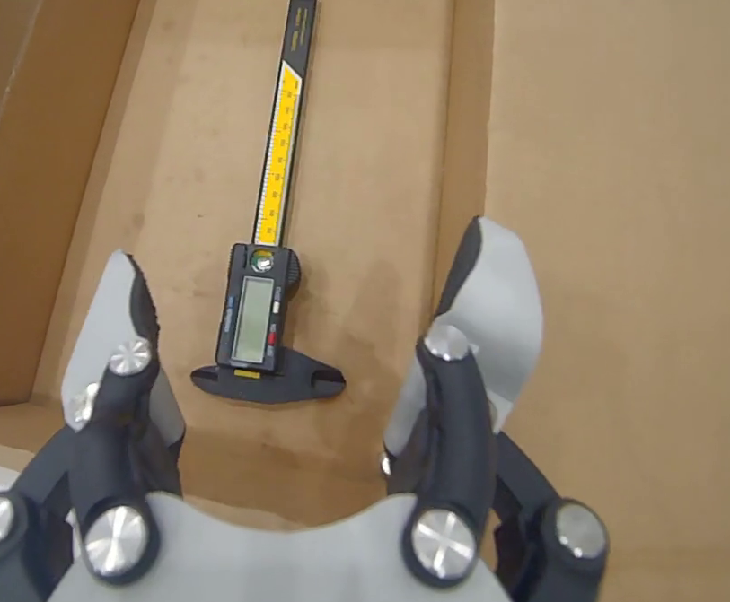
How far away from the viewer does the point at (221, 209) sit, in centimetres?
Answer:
The camera is separated from the point at (221, 209) by 22.2 centimetres.
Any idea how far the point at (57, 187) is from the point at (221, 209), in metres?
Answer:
Straight-line distance, the point at (57, 187) to the point at (221, 209): 0.090 metres.
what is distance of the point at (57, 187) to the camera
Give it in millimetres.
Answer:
The camera sees the point at (57, 187) at a depth of 200 millimetres.
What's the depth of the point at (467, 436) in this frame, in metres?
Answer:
In camera coordinates, the point at (467, 436) has a depth of 0.079 metres.
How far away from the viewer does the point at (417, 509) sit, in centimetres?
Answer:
The point at (417, 509) is at a depth of 6.7 centimetres.
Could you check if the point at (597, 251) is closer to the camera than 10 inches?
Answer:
yes
